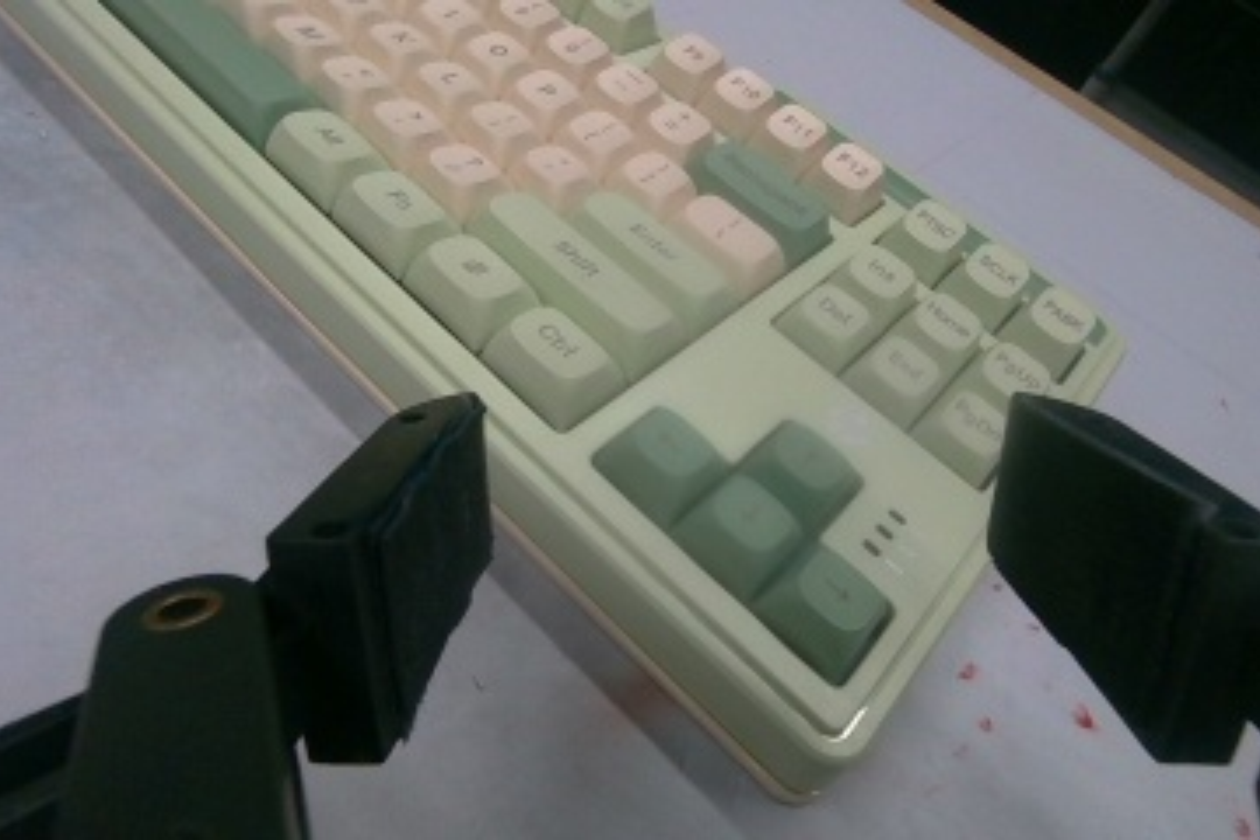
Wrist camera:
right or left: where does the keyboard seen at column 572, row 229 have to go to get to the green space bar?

left

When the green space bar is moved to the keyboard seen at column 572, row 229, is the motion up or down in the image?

down

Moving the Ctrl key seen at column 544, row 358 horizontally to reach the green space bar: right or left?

left

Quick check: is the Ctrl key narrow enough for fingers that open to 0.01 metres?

no

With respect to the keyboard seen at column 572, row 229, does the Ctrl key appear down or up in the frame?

down

